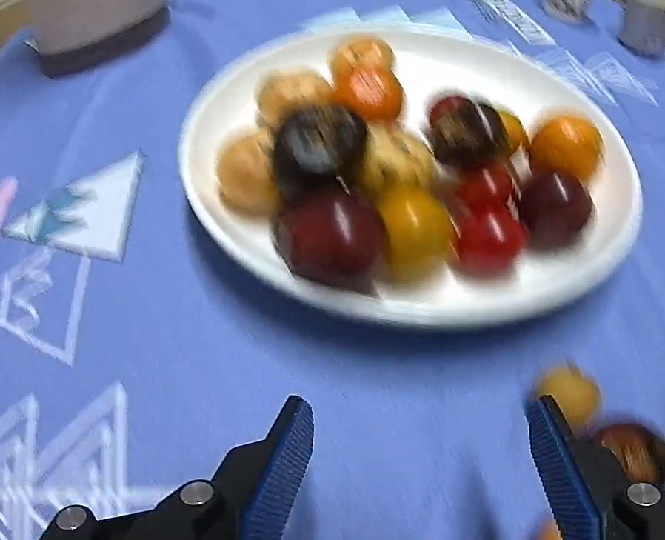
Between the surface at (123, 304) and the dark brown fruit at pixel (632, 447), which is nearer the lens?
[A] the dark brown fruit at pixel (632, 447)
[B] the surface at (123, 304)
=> [A] the dark brown fruit at pixel (632, 447)
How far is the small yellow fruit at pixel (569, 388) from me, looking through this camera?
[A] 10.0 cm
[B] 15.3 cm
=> [B] 15.3 cm
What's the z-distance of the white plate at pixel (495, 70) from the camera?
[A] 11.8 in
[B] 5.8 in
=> [A] 11.8 in
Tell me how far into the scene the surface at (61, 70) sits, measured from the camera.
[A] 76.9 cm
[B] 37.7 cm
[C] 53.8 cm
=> [B] 37.7 cm
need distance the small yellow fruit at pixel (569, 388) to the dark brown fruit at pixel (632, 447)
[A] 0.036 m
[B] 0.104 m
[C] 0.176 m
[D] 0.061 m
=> [A] 0.036 m
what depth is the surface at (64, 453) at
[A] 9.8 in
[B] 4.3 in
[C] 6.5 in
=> [C] 6.5 in
